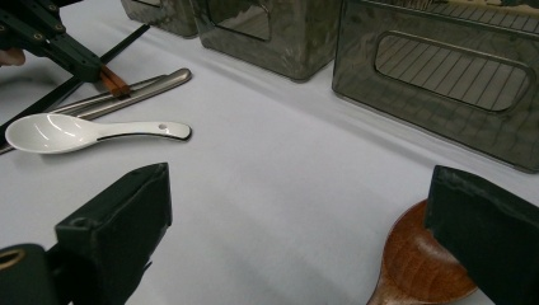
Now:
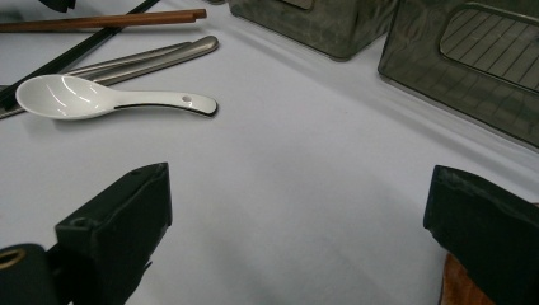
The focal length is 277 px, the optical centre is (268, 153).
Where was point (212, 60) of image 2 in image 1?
[186, 89]
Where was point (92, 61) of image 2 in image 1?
[74, 99]
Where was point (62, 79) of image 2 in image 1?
[48, 117]
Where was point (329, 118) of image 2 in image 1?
[291, 134]
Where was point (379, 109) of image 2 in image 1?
[334, 123]
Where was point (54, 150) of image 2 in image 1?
[42, 182]
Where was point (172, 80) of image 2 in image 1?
[150, 111]
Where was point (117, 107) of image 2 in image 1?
[100, 138]
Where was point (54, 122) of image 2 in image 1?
[41, 157]
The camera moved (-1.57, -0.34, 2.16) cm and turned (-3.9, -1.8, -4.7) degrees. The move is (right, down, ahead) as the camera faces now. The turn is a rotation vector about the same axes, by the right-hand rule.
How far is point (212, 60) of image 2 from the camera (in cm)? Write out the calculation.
In image 1: (186, 89)
Lens distortion: small
Without the rotation = (186, 89) rotated by (3.9, 1.8, 4.7) degrees = (200, 63)
Parallax in x = 200 - 212 = -12 px
Pixels from centre = 200 - 268 = -68 px
Depth = (focal length * move right - pixels from centre * move ahead) / parallax = (277 * (-1.57) - (-68) * 2.16) / (-12) = (-434.89 - (-146.88)) / (-12) = -288.01 / (-12) = 24.0 cm
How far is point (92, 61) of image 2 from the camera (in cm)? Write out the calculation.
In image 1: (74, 99)
Lens distortion: small
Without the rotation = (74, 99) rotated by (3.9, 1.8, 4.7) degrees = (89, 65)
Parallax in y = 65 - 61 = 4 px, too small to triangulate
Depth by eye ~ 24.6 cm
